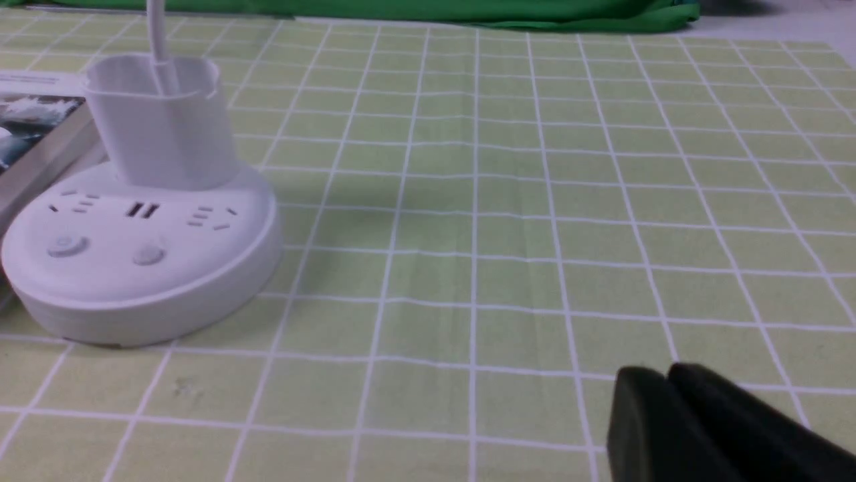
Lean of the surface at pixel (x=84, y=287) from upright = 77 degrees
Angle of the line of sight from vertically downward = 50 degrees
